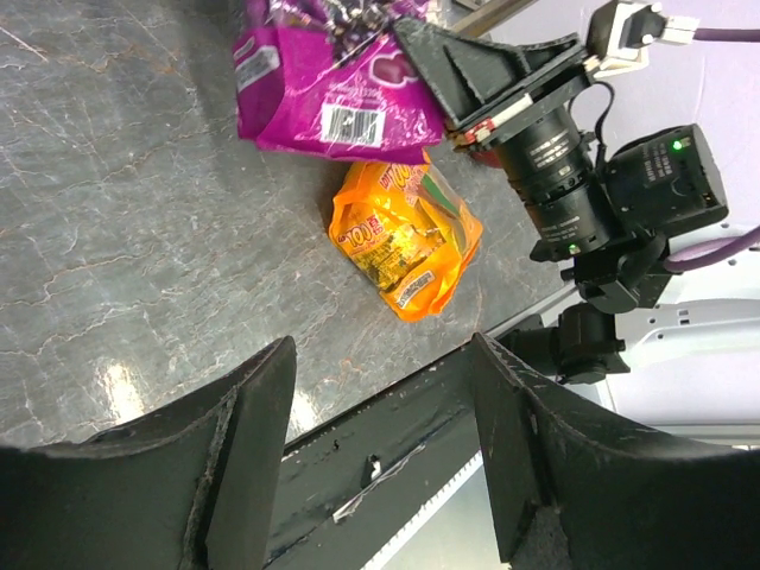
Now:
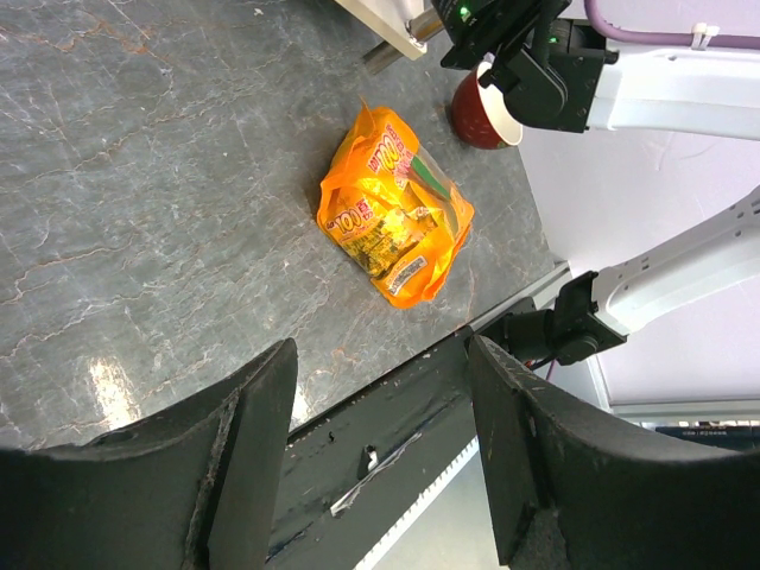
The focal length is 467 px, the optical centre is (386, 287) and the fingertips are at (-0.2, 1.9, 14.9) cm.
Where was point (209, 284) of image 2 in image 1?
[224, 292]
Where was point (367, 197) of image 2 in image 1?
[378, 213]
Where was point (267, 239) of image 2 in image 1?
[281, 250]
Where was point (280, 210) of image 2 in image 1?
[294, 223]
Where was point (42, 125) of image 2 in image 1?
[75, 139]
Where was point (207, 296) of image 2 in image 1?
[221, 303]
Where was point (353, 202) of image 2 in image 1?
[364, 217]
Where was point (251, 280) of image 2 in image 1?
[263, 290]
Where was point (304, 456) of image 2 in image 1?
[309, 463]
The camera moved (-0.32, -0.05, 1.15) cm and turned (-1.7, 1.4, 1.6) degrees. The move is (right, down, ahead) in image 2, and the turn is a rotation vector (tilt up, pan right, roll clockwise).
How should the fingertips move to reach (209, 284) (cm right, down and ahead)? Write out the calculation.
Match in image 1: (224, 292)
Lens distortion: small
With the camera's turn undone = (224, 292) rotated by (1.7, -1.4, -1.6) degrees = (211, 283)
Shift in x = 211 - 209 = 2 px, too small to triangulate
Depth ≈ 32.7 cm
Right of the camera = (x - centre x) * depth / focal length = (209 - 386) * 32.7 / 467 = -12.4 cm
Down from the camera = (y - centre y) * depth / focal length = (284 - 287) * 32.7 / 467 = -0.2 cm
Offset = (right, down, depth) - fingertips = (-12.4, -0.2, 32.7) - (-0.2, 1.9, 14.9) = (-12.2, -2.1, 17.8) cm
Would the fingertips close on that exact spot? no
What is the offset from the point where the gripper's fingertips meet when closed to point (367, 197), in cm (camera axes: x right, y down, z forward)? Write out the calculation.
Match in image 1: (378, 213)
Lens distortion: small
With the camera's turn undone = (378, 213) rotated by (1.7, -1.4, -1.6) degrees = (364, 199)
Shift in x = 364 - 367 = -3 px, too small to triangulate
Depth ≈ 38.5 cm
Right of the camera = (x - centre x) * depth / focal length = (367 - 386) * 38.5 / 467 = -1.6 cm
Down from the camera = (y - centre y) * depth / focal length = (197 - 287) * 38.5 / 467 = -7.4 cm
Offset = (right, down, depth) - fingertips = (-1.6, -7.4, 38.5) - (-0.2, 1.9, 14.9) = (-1.4, -9.3, 23.6) cm
Would the fingertips close on that exact spot? no
